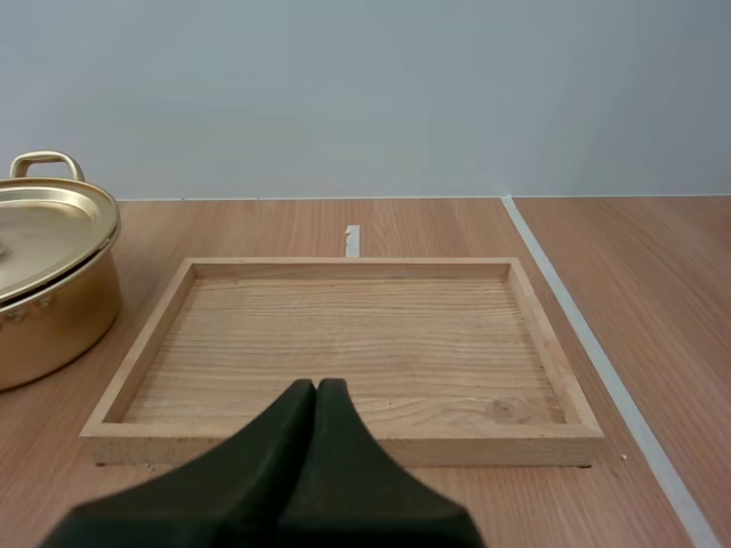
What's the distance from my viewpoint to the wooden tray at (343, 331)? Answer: I'd estimate 29.9 cm.
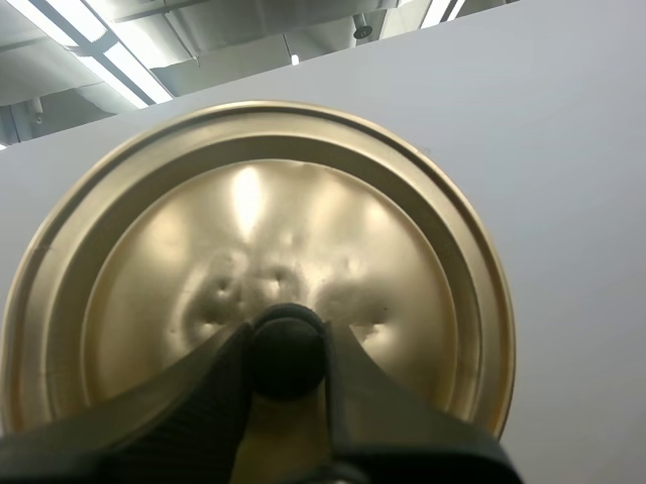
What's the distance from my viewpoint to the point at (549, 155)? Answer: I'd estimate 40.5 cm.
